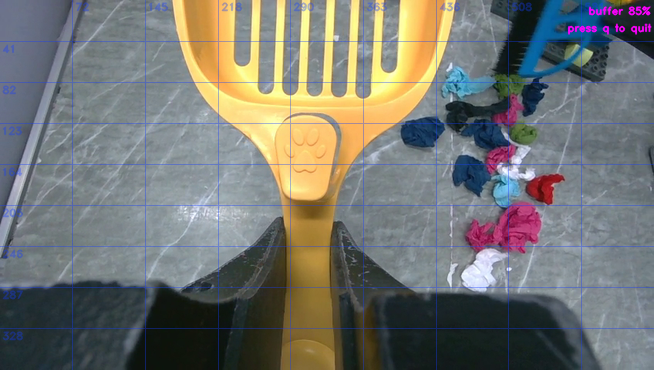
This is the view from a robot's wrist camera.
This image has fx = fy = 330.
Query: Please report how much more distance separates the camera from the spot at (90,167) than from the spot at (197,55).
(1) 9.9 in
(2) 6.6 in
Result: 1
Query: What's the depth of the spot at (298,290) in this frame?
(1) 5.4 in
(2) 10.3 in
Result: 1
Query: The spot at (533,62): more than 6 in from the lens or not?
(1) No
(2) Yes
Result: 2
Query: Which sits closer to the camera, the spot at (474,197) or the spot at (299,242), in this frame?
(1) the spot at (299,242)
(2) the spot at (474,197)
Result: 1
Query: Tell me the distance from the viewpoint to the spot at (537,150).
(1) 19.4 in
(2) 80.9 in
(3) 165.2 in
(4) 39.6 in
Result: 1
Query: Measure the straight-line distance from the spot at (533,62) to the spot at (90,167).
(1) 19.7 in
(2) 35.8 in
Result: 1
